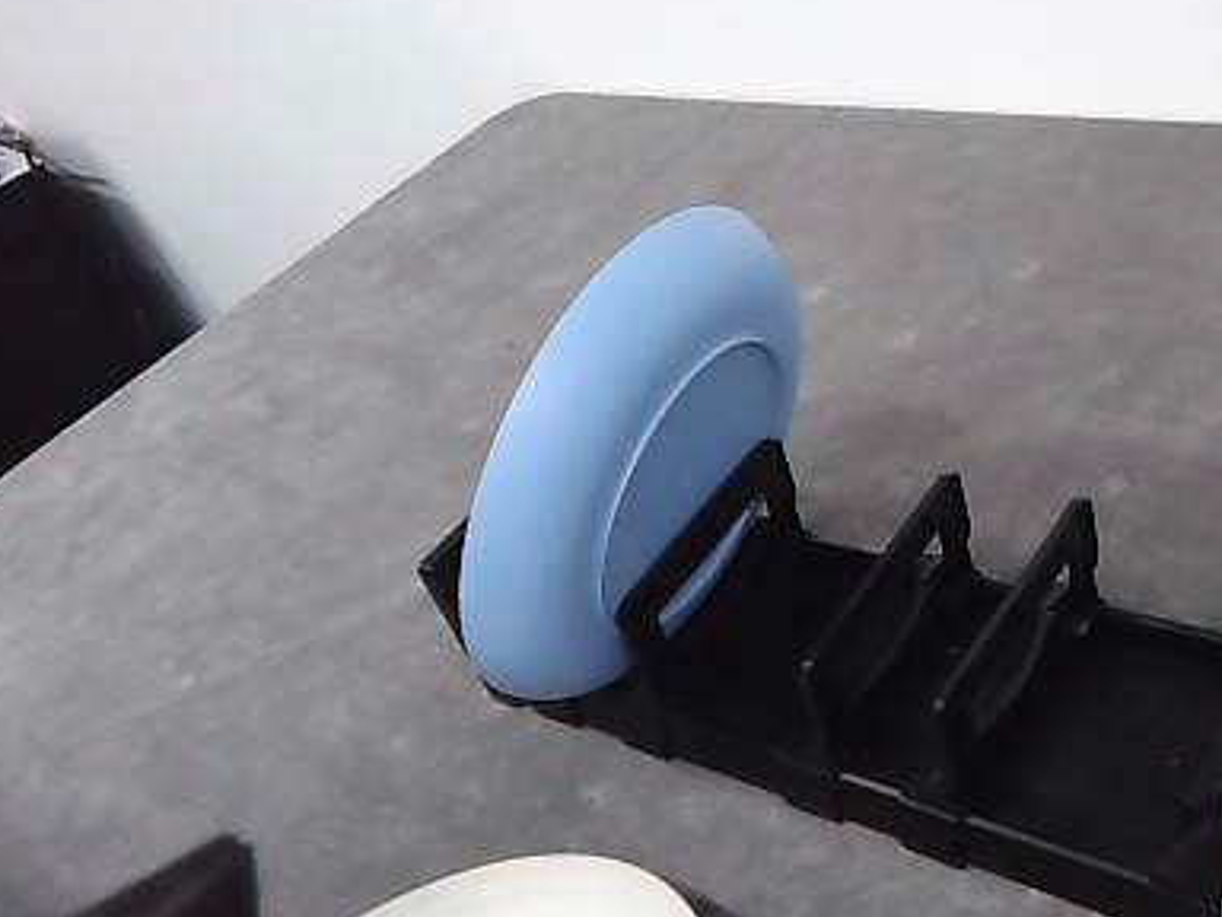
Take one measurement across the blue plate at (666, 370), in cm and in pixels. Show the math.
True span ≈ 18.5 cm
Edges: (477, 667), (766, 236)
Span in pixels = sqrt((766 - 477)^2 + (667 - 236)^2) = 519 px
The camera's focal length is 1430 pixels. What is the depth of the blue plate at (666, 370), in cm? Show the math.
Distance = focal length * true span / span in pixels = 1430 * 18.5 / 519 = 51.0 cm
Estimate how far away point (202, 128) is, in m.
1.496
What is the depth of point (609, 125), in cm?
105.0
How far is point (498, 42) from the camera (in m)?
1.128
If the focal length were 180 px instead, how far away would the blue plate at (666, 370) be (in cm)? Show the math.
Distance = focal length * true span / span in pixels = 180 * 18.5 / 519 = 6.4 cm
